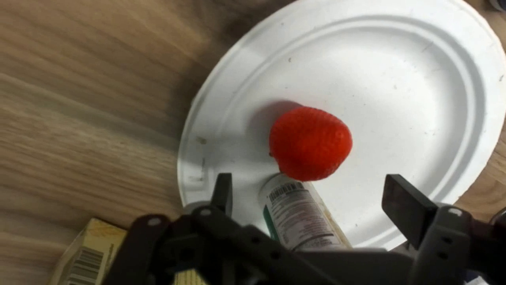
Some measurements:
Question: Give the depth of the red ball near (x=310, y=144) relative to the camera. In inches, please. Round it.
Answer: Estimated at 6 inches.

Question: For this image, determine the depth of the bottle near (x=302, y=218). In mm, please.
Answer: It's 167 millimeters away.

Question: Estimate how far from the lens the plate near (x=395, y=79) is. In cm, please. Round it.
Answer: 18 centimeters.

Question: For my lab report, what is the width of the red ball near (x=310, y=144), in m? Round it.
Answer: Best guess: 0.04 meters.

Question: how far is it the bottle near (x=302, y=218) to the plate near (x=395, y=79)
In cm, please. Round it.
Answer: approx 11 centimeters

